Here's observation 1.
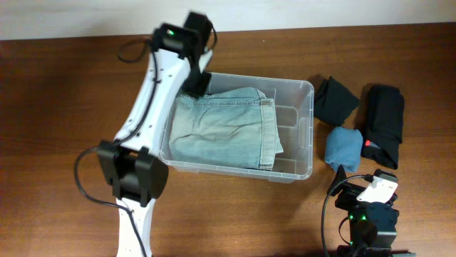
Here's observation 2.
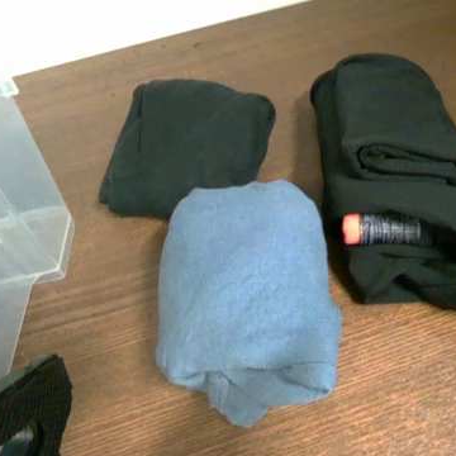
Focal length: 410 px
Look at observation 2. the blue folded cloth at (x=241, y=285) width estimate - 0.088 m.
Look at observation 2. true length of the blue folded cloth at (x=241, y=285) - 0.126 m.
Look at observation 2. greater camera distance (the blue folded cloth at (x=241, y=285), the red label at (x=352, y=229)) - The red label.
